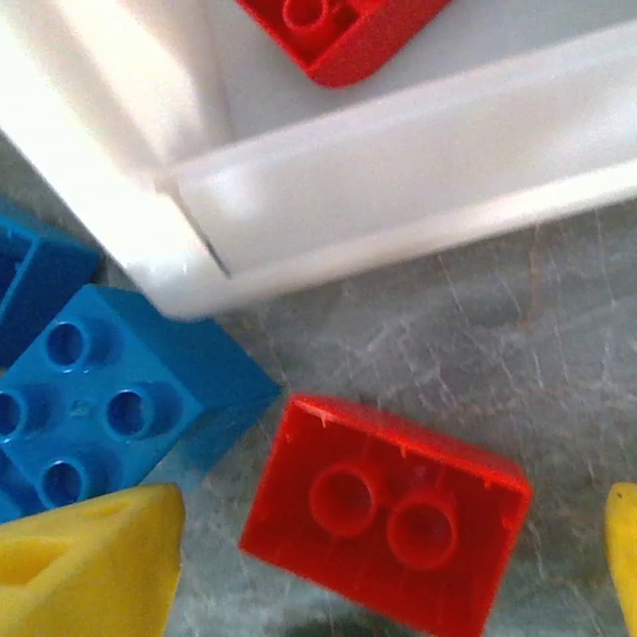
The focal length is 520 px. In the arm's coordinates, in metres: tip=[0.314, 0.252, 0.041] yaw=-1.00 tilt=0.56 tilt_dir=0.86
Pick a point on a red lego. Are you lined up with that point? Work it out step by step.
Red lego: at (381, 518)
Where the gripper would land: (397, 504)
Offset right in the picture ~ -0.004 m
Offset up in the picture ~ -0.004 m
Picture right, in the arm's axes = (cos(yaw), sin(yaw)) = (cos(-1.00), sin(-1.00)) = (0.540, -0.841)
Picture up, in the arm's axes = (-sin(yaw), cos(yaw)) = (0.841, 0.540)
Move = offset right * picture right + offset up * picture up = -0.004 * (0.540, -0.841) + (-0.004) * (0.841, 0.540) = (-0.006, 0.001) m
Goal = tip + move = (0.314, 0.252) + (-0.006, 0.001) = (0.308, 0.253) m
Length of the move = sqrt((-0.006)**2 + 0.001**2) = 0.006 m
Lined up (within 0.02 m)? 0.006 < 0.02, so yes
